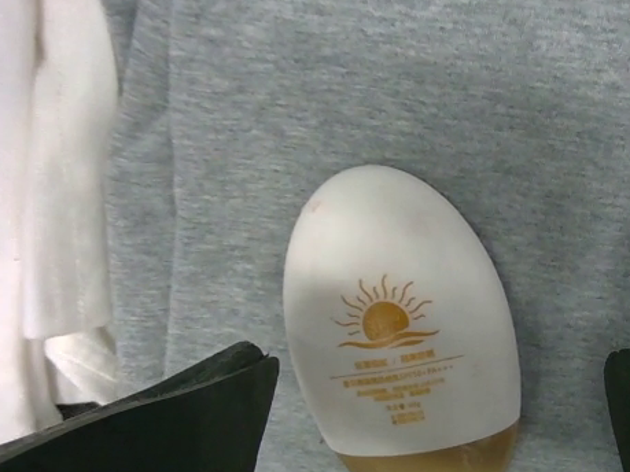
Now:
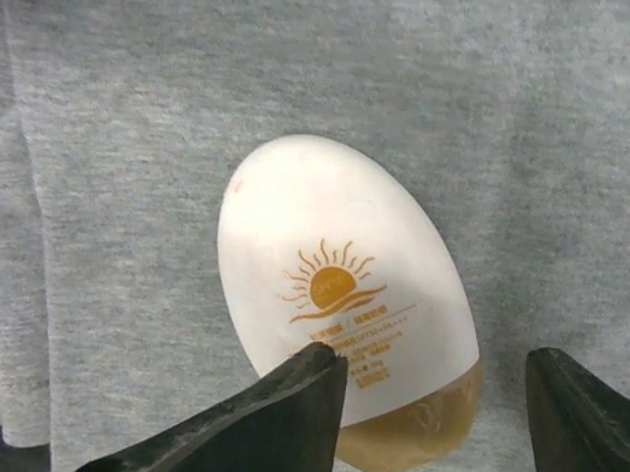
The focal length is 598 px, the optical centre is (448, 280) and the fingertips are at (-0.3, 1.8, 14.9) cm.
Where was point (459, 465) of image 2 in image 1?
out of view
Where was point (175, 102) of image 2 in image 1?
[311, 116]
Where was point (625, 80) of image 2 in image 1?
out of view
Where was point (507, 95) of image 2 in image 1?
out of view
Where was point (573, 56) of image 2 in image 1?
out of view
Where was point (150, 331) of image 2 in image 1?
[261, 334]
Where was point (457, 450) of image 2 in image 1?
out of view
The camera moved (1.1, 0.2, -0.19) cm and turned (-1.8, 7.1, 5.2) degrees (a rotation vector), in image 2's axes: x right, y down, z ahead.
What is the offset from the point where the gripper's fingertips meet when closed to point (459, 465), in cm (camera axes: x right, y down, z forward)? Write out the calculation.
Match in image 1: out of view, so can't triangulate
Depth by eye ≈ 19.4 cm
Right of the camera = (x − centre x) × depth ÷ focal length = (459 − 448) × 19.4 ÷ 598 = 0.4 cm
Down from the camera = (y − centre y) × depth ÷ focal length = (465 − 280) × 19.4 ÷ 598 = 6.0 cm
Offset = (right, down, depth) − fingertips = (0.4, 6.0, 19.4) − (-0.3, 1.8, 14.9) = (0.7, 4.2, 4.5) cm
Between the fingers? no
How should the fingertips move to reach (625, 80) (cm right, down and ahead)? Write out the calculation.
Match in image 1: out of view, so can't triangulate
Depth by eye ≈ 15.4 cm
Right of the camera = (x − centre x) × depth ÷ focal length = (625 − 448) × 15.4 ÷ 598 = 4.6 cm
Down from the camera = (y − centre y) × depth ÷ focal length = (80 − 280) × 15.4 ÷ 598 = -5.2 cm
Offset = (right, down, depth) − fingertips = (4.6, -5.2, 15.4) − (-0.3, 1.8, 14.9) = (4.9, -7.0, 0.5) cm
Between the fingers? no
